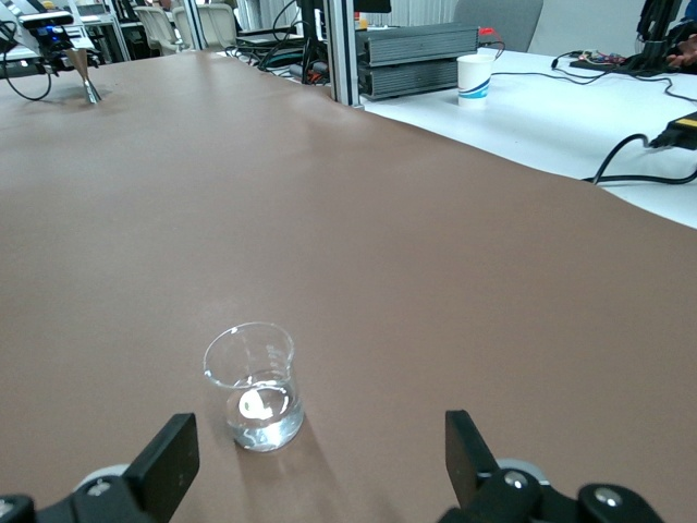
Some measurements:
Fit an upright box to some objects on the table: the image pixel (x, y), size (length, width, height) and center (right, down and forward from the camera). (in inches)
clear glass cup: [248, 367]; [2.4, 2.0, 1.7]; [-2.1, 2.9, 9.9] in

